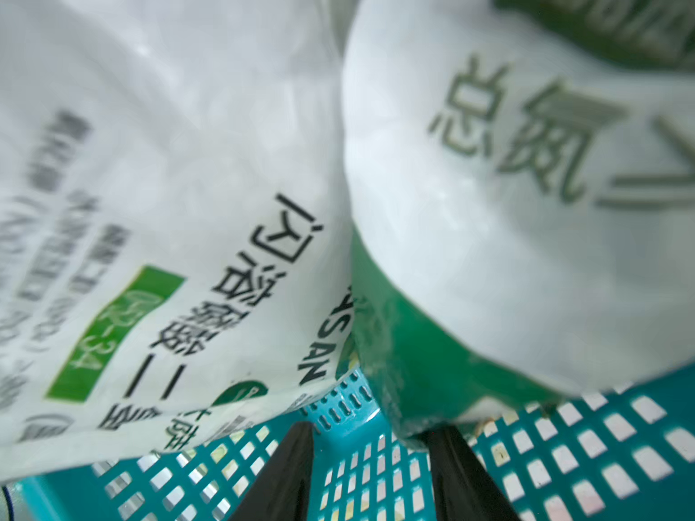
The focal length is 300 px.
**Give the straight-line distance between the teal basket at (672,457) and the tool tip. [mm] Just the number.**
88

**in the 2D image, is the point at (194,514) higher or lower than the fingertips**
lower

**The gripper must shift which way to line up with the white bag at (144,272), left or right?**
left

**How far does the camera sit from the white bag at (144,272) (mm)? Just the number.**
62

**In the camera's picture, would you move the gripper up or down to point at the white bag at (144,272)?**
up

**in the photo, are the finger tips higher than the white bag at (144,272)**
no

